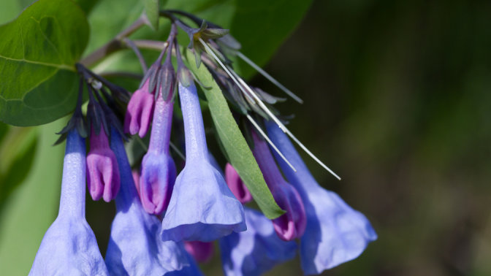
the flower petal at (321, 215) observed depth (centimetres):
12
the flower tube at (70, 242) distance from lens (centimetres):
11
